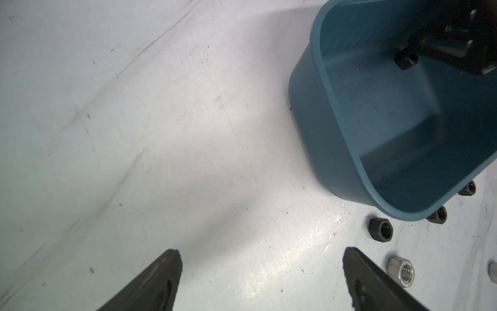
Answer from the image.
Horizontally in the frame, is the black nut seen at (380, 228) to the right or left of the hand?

right

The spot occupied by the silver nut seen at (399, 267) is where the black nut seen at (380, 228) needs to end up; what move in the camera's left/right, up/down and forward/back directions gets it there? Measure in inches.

right: 1.0, down: 1.6, forward: 0.2

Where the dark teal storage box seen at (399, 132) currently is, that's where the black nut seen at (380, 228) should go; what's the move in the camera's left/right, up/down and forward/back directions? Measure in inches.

right: 2.1, up: 3.8, forward: 1.6

